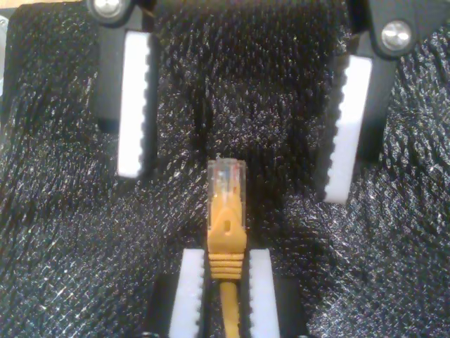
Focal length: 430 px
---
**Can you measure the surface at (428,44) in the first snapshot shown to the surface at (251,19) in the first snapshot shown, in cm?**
15.7 centimetres.

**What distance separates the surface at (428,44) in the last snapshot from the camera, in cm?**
37.4 centimetres.

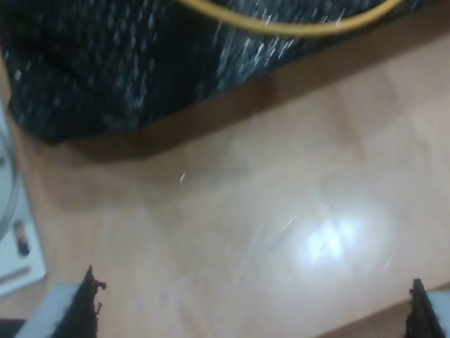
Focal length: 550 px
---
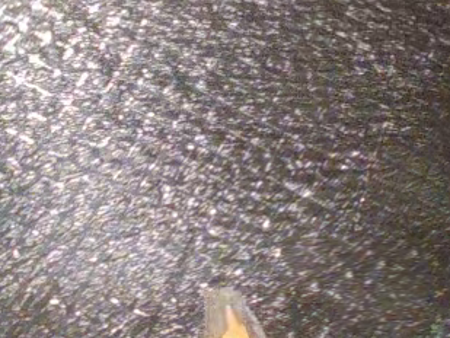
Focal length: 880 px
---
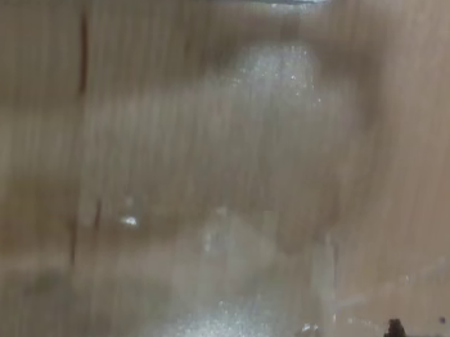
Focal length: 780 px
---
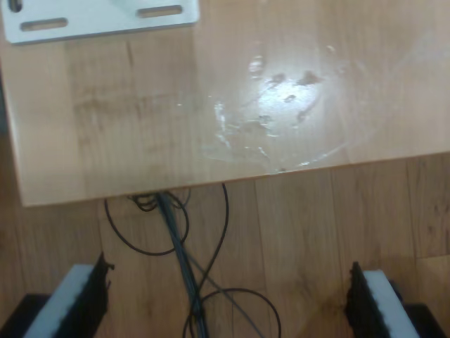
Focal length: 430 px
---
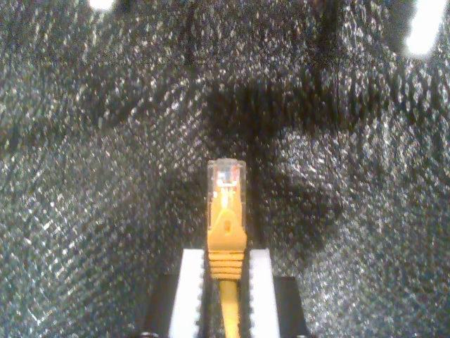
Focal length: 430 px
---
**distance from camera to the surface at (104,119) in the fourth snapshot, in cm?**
15.6 centimetres.

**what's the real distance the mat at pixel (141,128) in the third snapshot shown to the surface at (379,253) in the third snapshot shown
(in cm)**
9.5 centimetres.

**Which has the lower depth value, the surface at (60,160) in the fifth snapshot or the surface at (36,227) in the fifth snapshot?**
The surface at (60,160) in the fifth snapshot.

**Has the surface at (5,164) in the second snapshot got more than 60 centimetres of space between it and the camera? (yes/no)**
No.

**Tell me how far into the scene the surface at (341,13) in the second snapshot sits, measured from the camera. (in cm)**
36.5 centimetres.

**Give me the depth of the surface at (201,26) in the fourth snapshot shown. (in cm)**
15.6 centimetres.

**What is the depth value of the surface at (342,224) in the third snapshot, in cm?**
31.5 centimetres.

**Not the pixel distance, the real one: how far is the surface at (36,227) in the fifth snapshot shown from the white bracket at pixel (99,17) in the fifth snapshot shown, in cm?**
90.9 centimetres.

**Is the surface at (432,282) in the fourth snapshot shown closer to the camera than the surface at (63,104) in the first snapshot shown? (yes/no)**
Yes.

